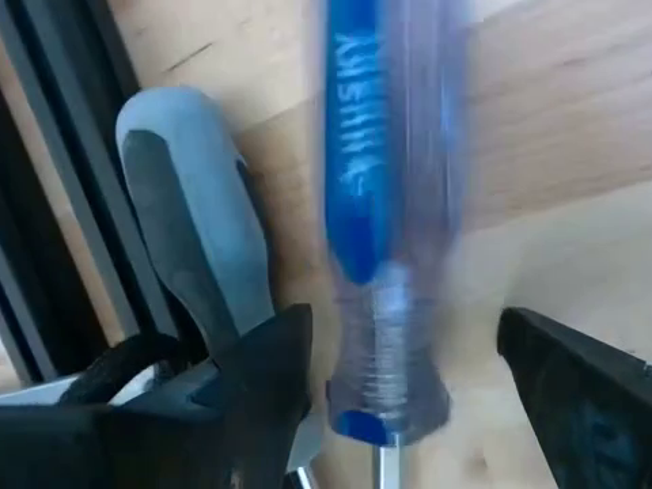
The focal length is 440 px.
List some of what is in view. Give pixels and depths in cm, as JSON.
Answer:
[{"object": "grey-and-black handle", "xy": [190, 204], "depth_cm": 9.9}, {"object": "blue-handled screwdriver", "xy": [374, 204], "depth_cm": 8.3}]

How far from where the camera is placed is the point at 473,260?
0.315 ft

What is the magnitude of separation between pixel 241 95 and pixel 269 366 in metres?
0.067

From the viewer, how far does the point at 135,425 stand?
0.140 feet

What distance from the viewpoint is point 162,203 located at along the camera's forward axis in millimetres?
101

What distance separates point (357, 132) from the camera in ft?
0.268

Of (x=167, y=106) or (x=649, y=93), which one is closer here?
(x=649, y=93)

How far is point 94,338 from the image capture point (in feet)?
0.485

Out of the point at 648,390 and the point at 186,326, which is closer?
the point at 648,390

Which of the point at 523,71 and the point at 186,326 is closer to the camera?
the point at 523,71

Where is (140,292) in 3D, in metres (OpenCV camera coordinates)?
(-0.049, 0.013, 0.121)

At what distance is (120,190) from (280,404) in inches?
2.70

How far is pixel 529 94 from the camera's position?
0.084 metres

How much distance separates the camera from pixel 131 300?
12.3cm

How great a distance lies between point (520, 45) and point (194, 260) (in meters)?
0.082

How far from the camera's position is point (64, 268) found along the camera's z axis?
5.75 inches

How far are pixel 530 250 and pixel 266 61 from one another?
7.4cm

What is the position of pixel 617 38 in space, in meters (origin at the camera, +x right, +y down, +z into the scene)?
(0.053, -0.038, 0.076)
